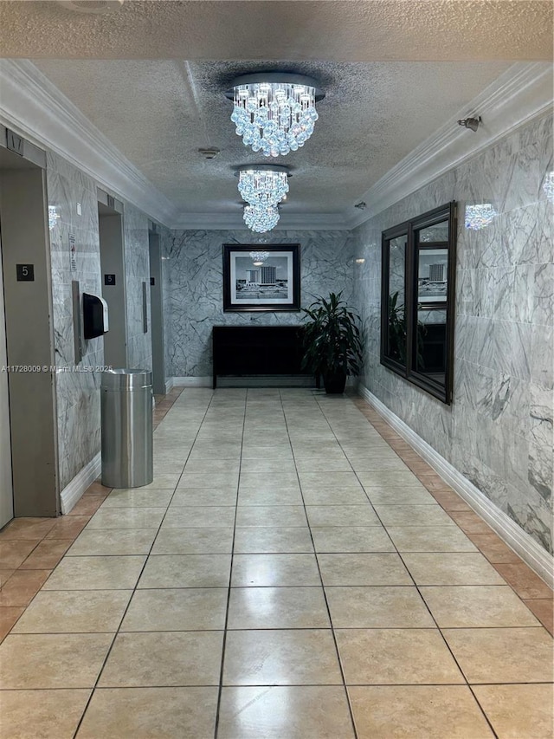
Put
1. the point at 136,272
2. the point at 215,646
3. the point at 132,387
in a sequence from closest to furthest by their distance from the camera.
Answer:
the point at 215,646 → the point at 132,387 → the point at 136,272

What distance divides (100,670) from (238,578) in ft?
3.14

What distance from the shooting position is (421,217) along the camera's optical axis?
577 cm

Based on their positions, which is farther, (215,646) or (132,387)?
(132,387)

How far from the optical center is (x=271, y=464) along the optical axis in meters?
5.61

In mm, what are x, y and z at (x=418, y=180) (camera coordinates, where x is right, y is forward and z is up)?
(1269, 5879, 1692)

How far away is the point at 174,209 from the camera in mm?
8945

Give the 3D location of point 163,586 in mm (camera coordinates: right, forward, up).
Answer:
(-575, 3311, -1093)

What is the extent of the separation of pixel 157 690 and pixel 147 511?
80.2 inches

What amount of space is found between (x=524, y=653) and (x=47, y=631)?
204 cm

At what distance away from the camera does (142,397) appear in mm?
4922

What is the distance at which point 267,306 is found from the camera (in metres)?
10.2

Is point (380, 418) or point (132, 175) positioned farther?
point (380, 418)

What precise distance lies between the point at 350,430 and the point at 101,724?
4.96 meters

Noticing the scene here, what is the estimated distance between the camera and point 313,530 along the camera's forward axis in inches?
160

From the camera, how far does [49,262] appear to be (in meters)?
4.18

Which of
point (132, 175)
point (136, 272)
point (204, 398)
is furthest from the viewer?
point (204, 398)

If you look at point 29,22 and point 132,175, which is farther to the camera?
point 132,175

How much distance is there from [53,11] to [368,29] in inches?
40.8

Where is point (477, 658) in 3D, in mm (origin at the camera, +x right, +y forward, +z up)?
(812, 2658, -1172)

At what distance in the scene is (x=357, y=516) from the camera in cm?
432

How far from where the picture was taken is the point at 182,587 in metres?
3.29

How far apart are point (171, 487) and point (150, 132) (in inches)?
102
